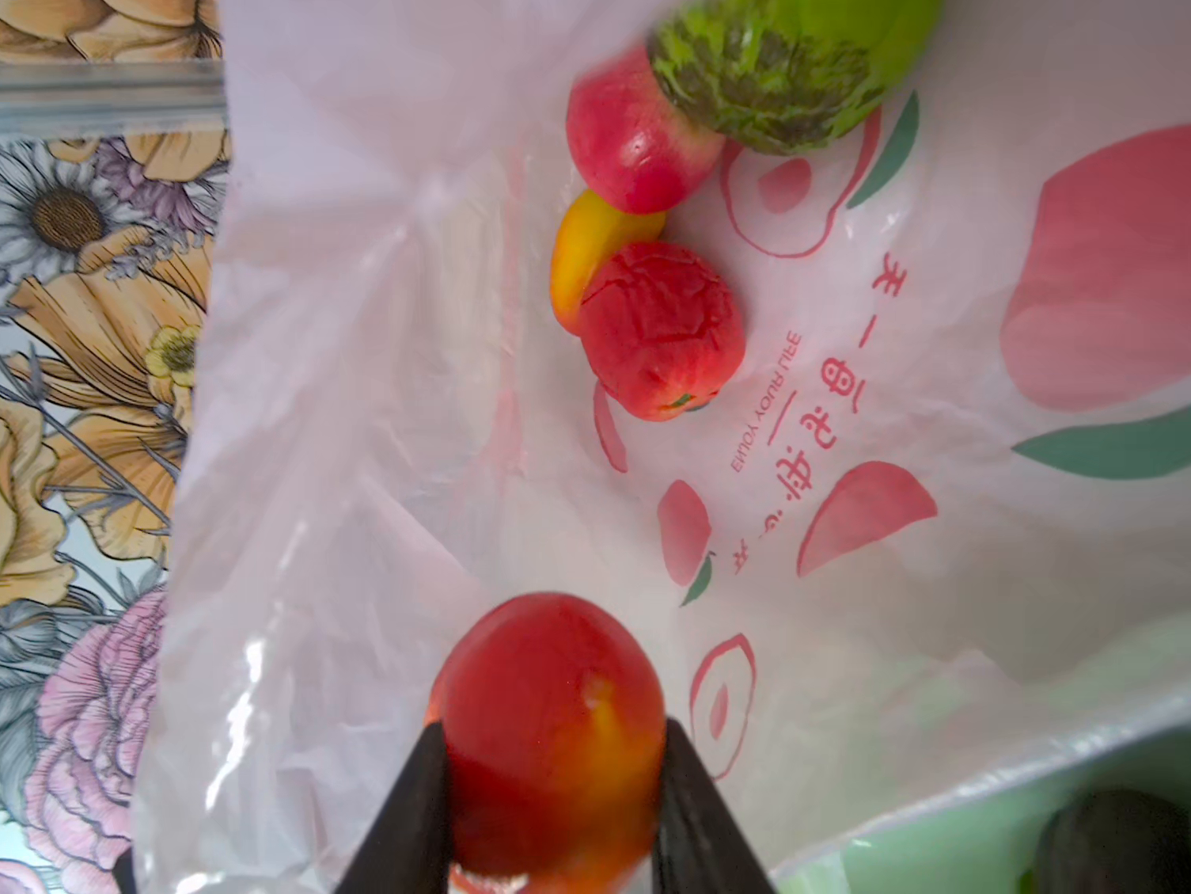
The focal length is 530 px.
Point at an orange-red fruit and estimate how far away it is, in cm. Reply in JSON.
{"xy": [548, 694], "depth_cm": 8.3}
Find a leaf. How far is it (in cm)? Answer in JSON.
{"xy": [1155, 447], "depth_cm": 10.7}
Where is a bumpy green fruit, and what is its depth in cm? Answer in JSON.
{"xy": [781, 57], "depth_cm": 13.3}
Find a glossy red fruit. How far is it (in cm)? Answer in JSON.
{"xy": [643, 156], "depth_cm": 19.7}
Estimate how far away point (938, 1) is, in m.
0.133
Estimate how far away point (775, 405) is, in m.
0.234
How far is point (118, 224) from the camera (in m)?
0.516
